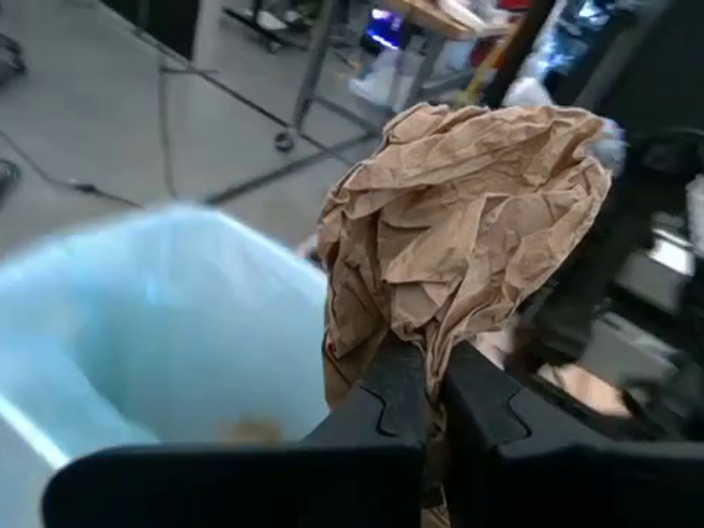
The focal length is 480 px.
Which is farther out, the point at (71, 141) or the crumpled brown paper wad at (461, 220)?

The point at (71, 141).

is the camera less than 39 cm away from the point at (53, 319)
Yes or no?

Yes.

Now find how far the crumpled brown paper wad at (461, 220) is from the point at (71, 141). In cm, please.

255.1 cm.

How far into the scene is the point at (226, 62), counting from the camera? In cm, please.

343.9 cm.

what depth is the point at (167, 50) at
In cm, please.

320.2 cm.

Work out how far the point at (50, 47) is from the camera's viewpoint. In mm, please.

2821 mm.

